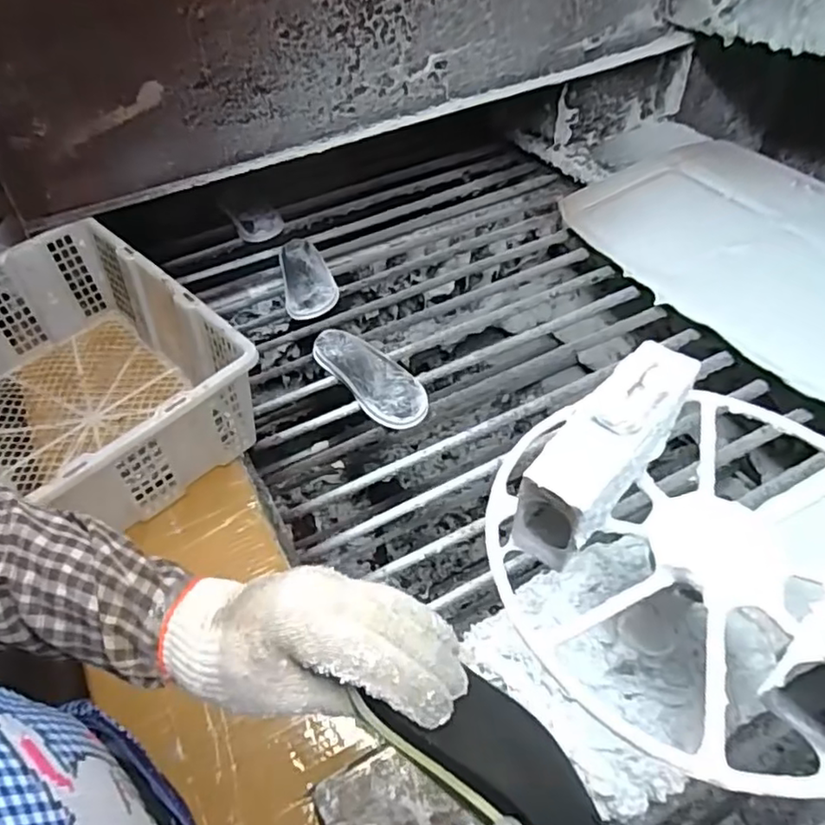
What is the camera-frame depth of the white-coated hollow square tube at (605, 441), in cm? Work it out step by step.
Edge pixels: (679, 352), (520, 550)
True size parallel to the image plane ≈ 16.6 cm
Apparent size = √((679 − 520)² + (550 − 352)²) = 254 px
Focal length ≈ 620 px
Distance from the camera = focal length × true size ÷ apparent size = 620 × 16.6 ÷ 254 = 40.5 cm
